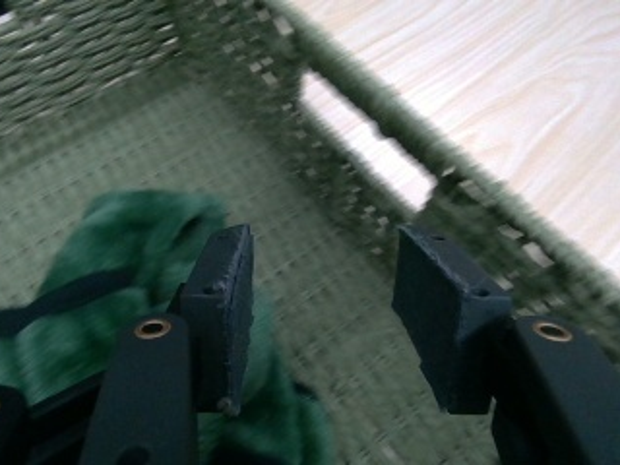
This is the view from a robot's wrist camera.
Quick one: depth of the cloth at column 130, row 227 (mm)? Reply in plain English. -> Looks like 208mm.
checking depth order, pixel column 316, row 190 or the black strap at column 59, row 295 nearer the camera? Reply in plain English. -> Should be the black strap at column 59, row 295.
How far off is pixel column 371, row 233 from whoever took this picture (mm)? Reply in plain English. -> It's roughly 229mm from the lens.
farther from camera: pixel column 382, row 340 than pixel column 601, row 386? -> yes
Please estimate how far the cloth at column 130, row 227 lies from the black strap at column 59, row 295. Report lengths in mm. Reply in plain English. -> 69mm or so.
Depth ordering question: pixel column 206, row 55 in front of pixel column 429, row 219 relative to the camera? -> no
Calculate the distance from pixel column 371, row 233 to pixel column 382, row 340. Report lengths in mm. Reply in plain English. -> About 57mm, straight-line.
